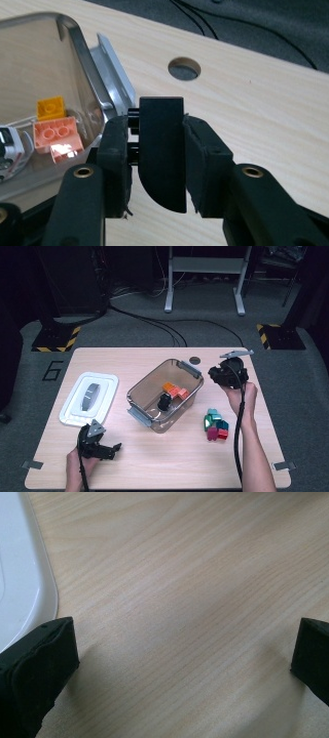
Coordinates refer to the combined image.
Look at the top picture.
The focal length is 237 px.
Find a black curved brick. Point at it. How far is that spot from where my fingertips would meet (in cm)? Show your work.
Where the fingertips would meet: pixel (153, 132), depth ≈ 11.2 cm
Black curved brick: pixel (162, 152), depth ≈ 9.9 cm
Forward = object depth − fingertip depth = 9.9 − 11.2 = -1.3 cm
Right of the fingertips ≈ 0.3 cm
Down from the fingertips ≈ 0.7 cm
Total distance = √(forward² + right² + down²) = √((-1.3)² + 0.3² + 0.7²) = 1.5 cm
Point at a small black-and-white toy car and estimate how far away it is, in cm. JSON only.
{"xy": [0, 154], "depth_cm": 22.8}
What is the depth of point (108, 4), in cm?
150.2
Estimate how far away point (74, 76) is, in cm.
26.4
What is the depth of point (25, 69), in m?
0.26
